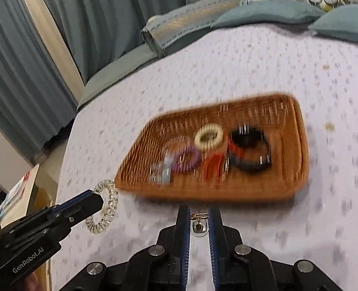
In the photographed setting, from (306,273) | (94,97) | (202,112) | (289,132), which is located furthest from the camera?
(94,97)

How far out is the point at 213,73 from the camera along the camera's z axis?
0.609m

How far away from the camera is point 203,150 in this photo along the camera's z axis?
1.111 ft

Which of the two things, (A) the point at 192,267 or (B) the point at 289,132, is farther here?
(B) the point at 289,132

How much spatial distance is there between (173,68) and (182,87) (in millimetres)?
261

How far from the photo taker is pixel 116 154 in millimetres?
493

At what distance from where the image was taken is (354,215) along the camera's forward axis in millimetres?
158

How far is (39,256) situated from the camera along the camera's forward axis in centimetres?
10.7

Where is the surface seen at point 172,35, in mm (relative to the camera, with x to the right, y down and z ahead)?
(-55, -648, 1076)

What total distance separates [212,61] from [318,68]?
15.68 inches

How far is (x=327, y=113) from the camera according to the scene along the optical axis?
294mm

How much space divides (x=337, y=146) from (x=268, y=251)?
0.190 metres

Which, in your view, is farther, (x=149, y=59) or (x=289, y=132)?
(x=149, y=59)

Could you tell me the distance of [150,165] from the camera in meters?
0.379

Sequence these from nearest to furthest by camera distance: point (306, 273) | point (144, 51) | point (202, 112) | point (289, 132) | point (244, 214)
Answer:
1. point (306, 273)
2. point (244, 214)
3. point (289, 132)
4. point (202, 112)
5. point (144, 51)

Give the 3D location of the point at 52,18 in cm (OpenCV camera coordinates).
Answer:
(-136.9, -135.4, 151.3)

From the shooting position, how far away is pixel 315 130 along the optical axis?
279 millimetres

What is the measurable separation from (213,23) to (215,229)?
124.7cm

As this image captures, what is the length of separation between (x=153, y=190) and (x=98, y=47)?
89.00 inches

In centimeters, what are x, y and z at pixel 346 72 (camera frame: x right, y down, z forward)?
(40.1, -18.9, 34.5)

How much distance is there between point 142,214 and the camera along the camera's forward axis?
31.6 centimetres

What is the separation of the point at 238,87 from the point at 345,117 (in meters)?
0.275

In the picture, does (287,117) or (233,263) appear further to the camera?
(287,117)
